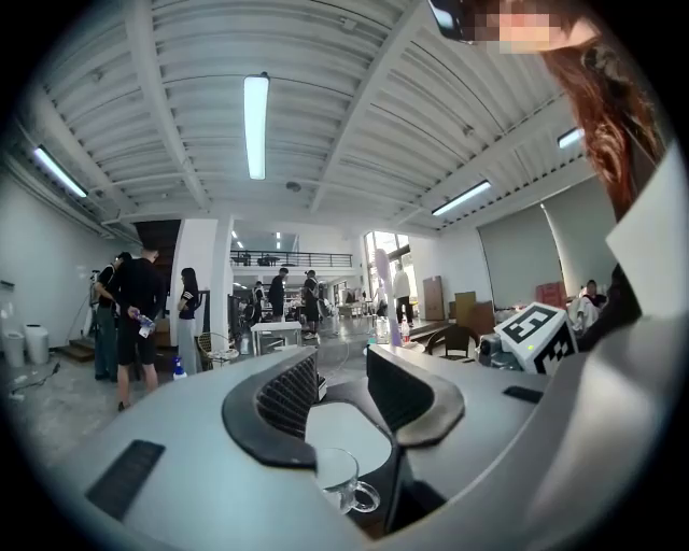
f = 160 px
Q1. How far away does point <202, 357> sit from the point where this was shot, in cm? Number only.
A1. 170.9

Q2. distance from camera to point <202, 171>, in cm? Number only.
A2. 154.0

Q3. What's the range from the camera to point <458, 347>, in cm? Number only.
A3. 139.8

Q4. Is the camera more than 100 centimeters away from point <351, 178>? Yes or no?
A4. yes

